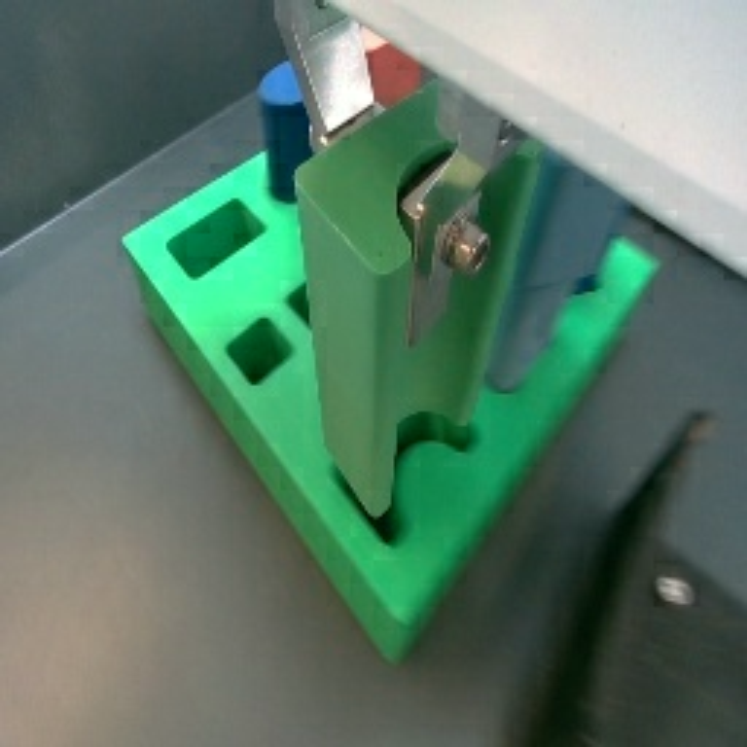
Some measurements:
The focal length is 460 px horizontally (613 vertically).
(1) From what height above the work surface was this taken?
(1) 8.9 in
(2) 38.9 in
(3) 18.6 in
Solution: 1
